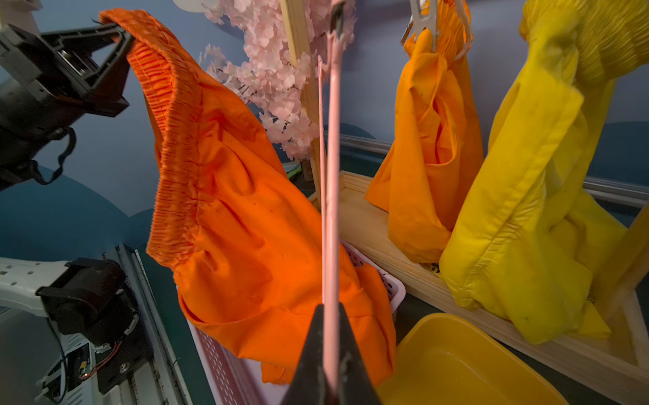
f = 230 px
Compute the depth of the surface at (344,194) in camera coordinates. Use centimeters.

around 70.6 cm

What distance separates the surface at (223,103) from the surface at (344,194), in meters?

around 0.500 m

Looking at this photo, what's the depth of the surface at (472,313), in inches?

around 13.6 in

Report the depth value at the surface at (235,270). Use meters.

around 0.230 m

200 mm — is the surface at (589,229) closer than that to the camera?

no

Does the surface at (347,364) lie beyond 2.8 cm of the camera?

yes

